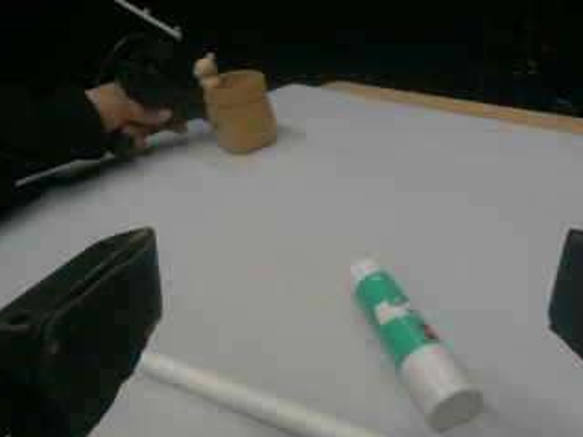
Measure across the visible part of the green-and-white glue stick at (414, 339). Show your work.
Physical size ≈ 2.3 cm
Endpoints: (389, 355), (432, 329)
Size in pixels = √((432 − 389)² + (355 − 329)²) = 50 px
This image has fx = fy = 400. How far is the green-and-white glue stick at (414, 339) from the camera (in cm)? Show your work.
Distance = focal length × physical size / size in pixels = 400 × 2.3 / 50 = 18.4 cm
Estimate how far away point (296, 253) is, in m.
0.294
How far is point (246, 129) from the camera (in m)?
0.457
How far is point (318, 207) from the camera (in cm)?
34.4
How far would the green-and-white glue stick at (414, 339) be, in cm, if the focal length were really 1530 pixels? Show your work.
Distance = focal length × physical size / size in pixels = 1530 × 2.3 / 50 = 70.4 cm
